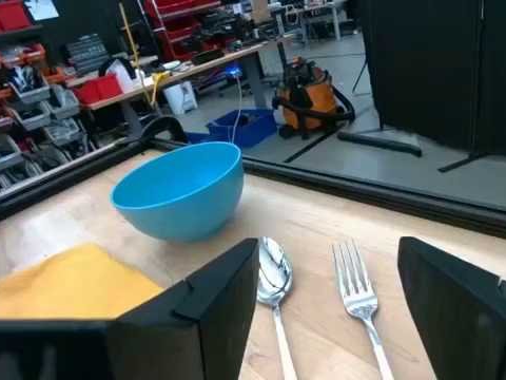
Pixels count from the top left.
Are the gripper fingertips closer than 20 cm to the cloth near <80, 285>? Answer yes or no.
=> no
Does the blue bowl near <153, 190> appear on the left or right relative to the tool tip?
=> Going by the photo, left.
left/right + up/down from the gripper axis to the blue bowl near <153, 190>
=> Shift 0.186 m to the left and 0.090 m down.
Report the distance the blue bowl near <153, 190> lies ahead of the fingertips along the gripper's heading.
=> 0.299 m.
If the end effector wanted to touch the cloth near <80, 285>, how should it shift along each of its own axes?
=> The TCP reaches the cloth near <80, 285> after a tool-frame translation of 0.232 m to the left, 0.158 m down and 0.198 m forward.
